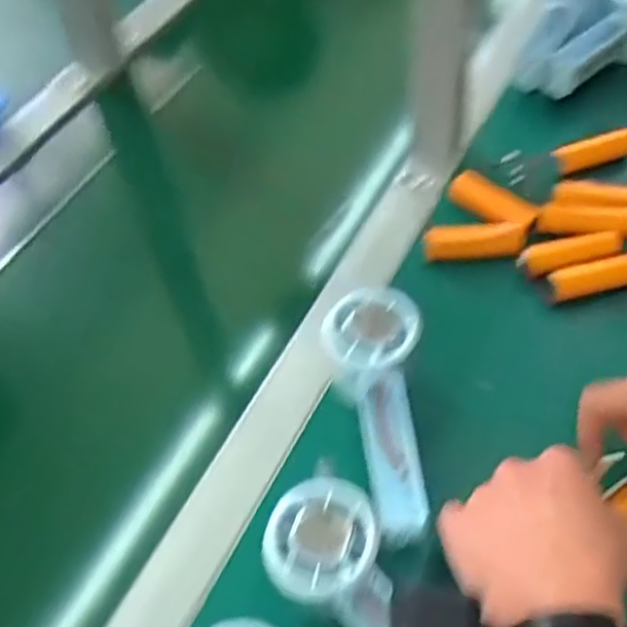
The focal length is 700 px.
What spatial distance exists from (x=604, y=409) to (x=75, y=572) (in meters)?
1.007

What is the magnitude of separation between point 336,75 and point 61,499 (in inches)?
41.20

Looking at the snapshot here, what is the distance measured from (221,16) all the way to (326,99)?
309 mm

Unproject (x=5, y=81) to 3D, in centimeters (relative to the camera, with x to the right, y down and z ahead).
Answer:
(-31.7, -23.8, 78.9)

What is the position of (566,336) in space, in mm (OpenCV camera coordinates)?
(186, 17, 502)

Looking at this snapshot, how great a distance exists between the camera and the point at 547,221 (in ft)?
1.739

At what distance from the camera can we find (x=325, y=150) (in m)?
1.746

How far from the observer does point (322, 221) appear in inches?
74.26

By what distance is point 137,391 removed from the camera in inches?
45.65

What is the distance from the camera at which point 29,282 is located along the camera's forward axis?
1.060 meters

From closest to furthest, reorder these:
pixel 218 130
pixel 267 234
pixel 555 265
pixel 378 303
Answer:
1. pixel 378 303
2. pixel 555 265
3. pixel 218 130
4. pixel 267 234

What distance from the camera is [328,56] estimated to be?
1.568 metres

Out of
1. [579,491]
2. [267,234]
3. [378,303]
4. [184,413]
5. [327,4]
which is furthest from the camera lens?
[267,234]

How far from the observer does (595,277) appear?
49.5cm

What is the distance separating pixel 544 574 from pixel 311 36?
4.701 feet

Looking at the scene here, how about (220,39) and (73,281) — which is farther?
(220,39)

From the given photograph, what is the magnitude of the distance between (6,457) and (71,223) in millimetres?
373

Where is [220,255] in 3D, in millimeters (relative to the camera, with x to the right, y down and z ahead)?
(-236, -146, 1865)

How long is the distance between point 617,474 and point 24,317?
0.917 m

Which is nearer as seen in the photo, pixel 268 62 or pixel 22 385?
pixel 22 385

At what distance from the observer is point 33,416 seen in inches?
43.60

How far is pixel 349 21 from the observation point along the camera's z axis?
152.3 centimetres

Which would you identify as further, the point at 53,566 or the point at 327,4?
the point at 327,4
